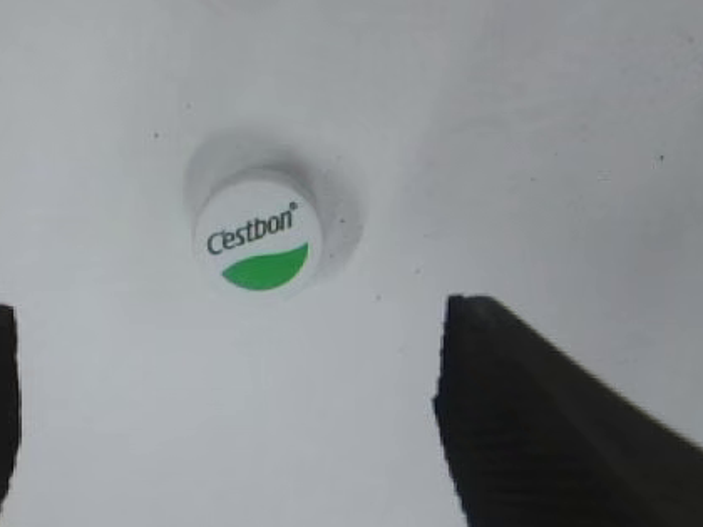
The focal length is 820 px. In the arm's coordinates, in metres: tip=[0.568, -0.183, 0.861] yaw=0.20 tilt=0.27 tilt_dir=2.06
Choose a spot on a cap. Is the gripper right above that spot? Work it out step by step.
Cap: at (260, 236)
Spot straight below the gripper: (247, 262)
Error right in the picture ≈ 0.003 m
Error up in the picture ≈ 0.005 m
Picture right, in the arm's axes = (cos(yaw), sin(yaw)) = (cos(0.20), sin(0.20)) = (0.980, 0.199)
Picture up, in the arm's axes = (-sin(yaw), cos(yaw)) = (-0.199, 0.980)
Move = error right × picture right + error up × picture up = 0.003 × (0.980, 0.199) + 0.005 × (-0.199, 0.980) = (0.002, 0.005) m
New position = tip + move = (0.568, -0.183) + (0.002, 0.005) = (0.570, -0.178) m
Length of the move = √(0.002² + 0.005²) = 0.005 m
Lined up (within 0.02 m)? 0.005 < 0.02, so yes
